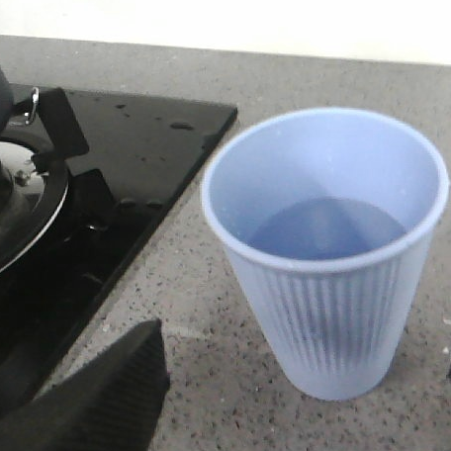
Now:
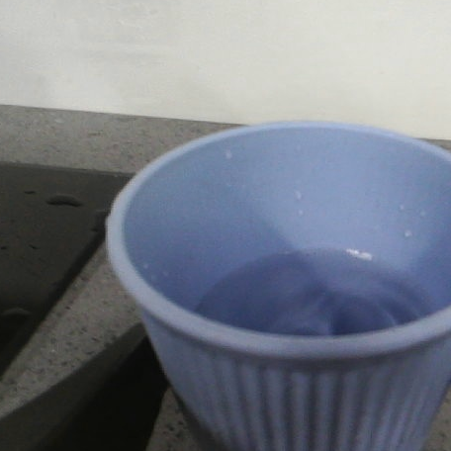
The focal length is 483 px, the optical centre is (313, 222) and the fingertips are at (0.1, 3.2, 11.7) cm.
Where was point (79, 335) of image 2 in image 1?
[194, 219]
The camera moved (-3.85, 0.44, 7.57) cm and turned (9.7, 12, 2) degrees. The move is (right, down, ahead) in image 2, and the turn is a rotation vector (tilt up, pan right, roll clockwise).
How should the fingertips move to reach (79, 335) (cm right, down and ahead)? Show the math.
In image 1: (194, 219)
Lens distortion: small, but the shift is too small to rely on once the turn is undone
Depth by eye ~ 21.1 cm
Right of the camera = (x - centre x) * depth / focal length = (79 - 313) * 21.1 / 483 = -10.2 cm
Down from the camera = (y - centre y) * depth / focal length = (335 - 222) * 21.1 / 483 = 4.9 cm
Offset = (right, down, depth) - fingertips = (-10.2, 4.9, 21.1) - (0.1, 3.2, 11.7) = (-10.3, 1.7, 9.4) cm
Is that point where the fingertips would close? no
